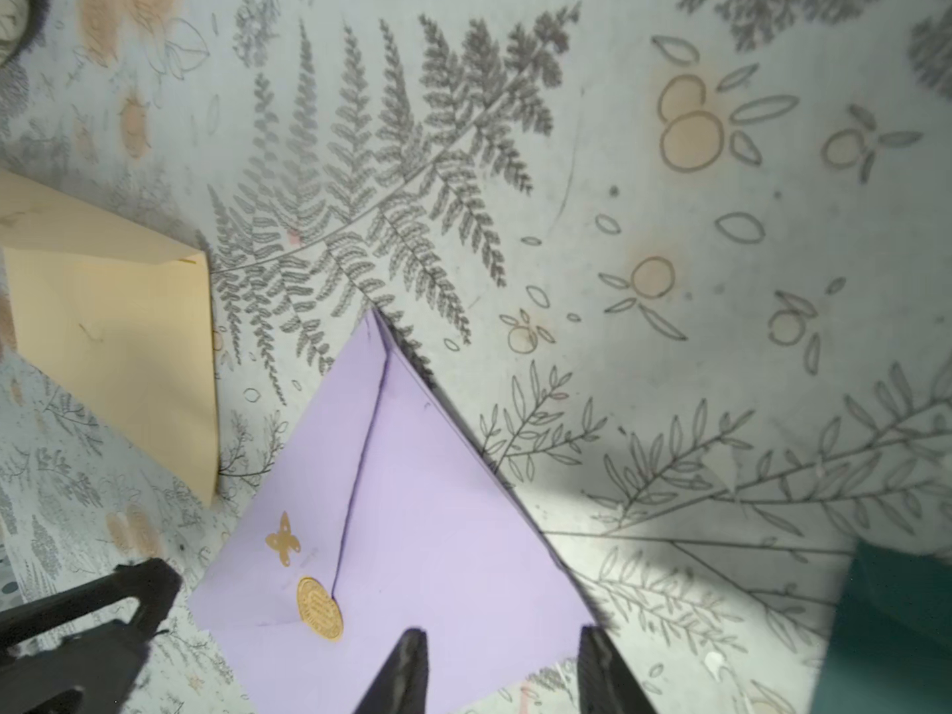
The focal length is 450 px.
### A gripper heading camera-left to come level with the gold seal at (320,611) halts here. Which error is this, overshot or stopped short?
stopped short

### Is more or less of the gold seal found on the photo's right half than on its left half?
less

